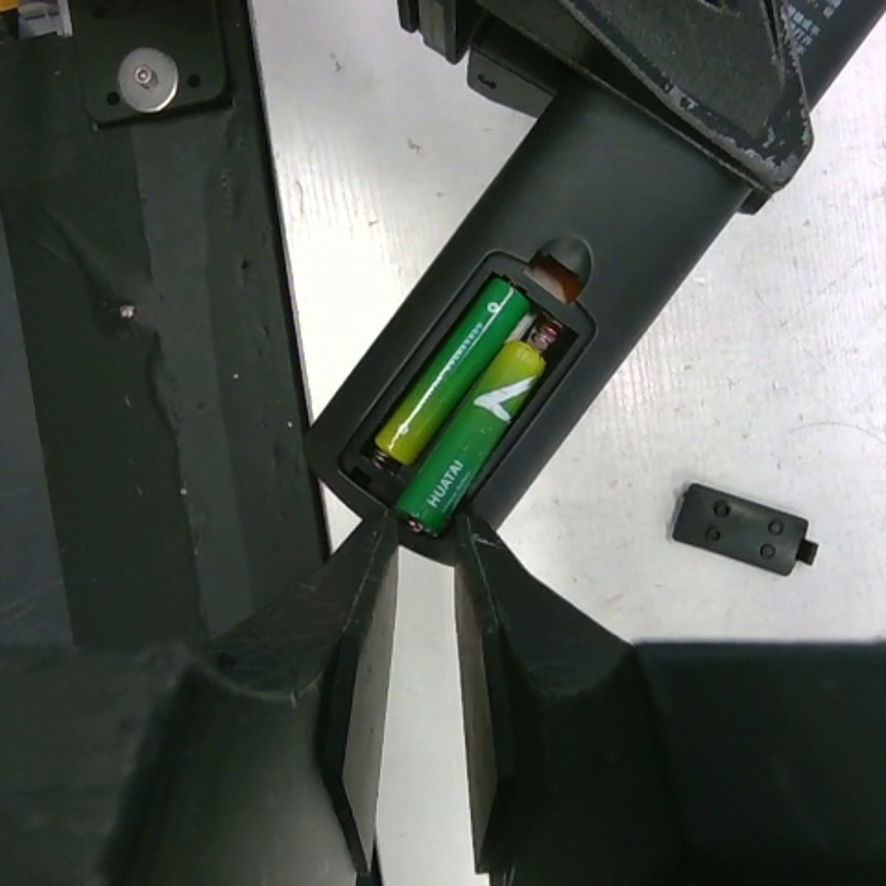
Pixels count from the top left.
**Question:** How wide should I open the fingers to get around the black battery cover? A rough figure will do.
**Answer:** About 3cm.

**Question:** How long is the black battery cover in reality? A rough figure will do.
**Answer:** About 6cm.

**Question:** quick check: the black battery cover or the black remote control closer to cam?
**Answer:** The black remote control.

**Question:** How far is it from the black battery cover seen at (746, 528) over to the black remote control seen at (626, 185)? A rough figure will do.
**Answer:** About 22cm.

